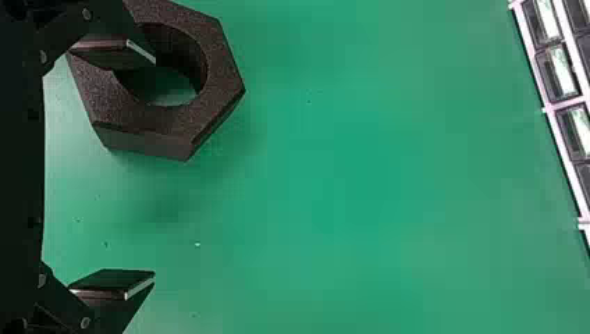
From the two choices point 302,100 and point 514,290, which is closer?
point 302,100

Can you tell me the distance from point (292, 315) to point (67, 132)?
24.4 cm

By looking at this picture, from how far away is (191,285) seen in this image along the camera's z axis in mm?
246

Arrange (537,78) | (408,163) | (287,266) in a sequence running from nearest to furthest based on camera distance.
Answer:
1. (287,266)
2. (408,163)
3. (537,78)

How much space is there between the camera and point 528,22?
1.375 feet

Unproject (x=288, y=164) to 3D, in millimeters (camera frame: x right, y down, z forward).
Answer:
(-7, -5, 285)

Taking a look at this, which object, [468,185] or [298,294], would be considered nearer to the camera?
[298,294]

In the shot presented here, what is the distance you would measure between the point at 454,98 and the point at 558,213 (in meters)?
0.219

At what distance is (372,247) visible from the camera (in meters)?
0.298

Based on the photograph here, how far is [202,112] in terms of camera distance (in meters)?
0.227

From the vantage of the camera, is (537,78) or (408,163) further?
(537,78)

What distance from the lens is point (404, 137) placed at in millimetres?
326

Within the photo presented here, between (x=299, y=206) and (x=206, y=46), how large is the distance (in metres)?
0.159

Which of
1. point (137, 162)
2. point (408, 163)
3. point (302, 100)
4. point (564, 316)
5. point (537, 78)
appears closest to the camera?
point (137, 162)

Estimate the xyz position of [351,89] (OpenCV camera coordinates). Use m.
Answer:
(0.057, -0.084, 0.315)

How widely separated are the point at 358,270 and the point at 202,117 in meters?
0.200

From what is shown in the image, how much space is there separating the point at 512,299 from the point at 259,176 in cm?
32.9

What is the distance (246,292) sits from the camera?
25.8 cm

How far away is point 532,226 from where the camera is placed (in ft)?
1.232

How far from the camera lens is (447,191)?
1.100ft

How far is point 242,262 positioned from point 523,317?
33.7cm

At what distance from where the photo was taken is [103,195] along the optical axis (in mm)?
241

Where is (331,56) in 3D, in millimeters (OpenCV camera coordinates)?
(37, -119, 313)
